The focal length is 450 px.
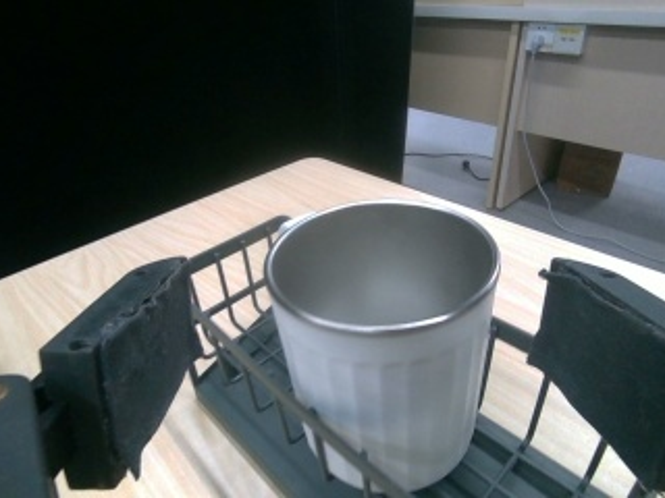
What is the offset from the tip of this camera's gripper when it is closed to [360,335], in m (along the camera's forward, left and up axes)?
(0.023, -0.002, -0.019)

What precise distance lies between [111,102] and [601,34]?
4.464 feet

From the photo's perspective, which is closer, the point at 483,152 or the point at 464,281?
the point at 464,281

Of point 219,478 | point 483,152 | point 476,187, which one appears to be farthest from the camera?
point 483,152

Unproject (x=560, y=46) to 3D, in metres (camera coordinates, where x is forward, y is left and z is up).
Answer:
(1.415, -0.710, 0.634)

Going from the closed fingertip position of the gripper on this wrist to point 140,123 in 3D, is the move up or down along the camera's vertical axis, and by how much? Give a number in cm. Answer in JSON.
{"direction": "up", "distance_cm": 26.0}

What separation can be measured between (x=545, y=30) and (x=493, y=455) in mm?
1549

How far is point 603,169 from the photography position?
1825mm

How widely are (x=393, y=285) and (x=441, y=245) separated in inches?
1.27

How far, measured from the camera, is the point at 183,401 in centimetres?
30.3

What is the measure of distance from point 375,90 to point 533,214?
84.2cm

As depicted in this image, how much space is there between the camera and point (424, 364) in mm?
143

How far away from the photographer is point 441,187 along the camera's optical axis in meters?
1.99

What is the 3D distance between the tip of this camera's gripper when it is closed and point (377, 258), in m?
0.10

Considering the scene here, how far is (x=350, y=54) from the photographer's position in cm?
137.7

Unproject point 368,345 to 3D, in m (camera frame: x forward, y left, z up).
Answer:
(0.137, -0.011, -0.029)

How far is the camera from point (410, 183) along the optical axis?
2.06m

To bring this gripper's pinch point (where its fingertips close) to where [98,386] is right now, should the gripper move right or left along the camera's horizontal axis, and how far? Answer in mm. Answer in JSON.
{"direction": "left", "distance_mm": 39}

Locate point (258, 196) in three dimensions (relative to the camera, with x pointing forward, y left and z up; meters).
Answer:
(0.565, 0.092, 0.067)

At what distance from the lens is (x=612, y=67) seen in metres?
1.37

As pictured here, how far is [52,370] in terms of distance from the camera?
6.1cm

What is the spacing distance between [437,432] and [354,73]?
1.38 metres

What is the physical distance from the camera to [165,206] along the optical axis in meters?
1.02

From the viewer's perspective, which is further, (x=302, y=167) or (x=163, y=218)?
(x=302, y=167)

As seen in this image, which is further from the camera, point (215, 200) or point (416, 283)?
point (215, 200)

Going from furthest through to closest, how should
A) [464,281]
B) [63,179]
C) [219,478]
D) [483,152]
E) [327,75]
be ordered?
[483,152], [327,75], [63,179], [219,478], [464,281]

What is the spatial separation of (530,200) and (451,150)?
604mm
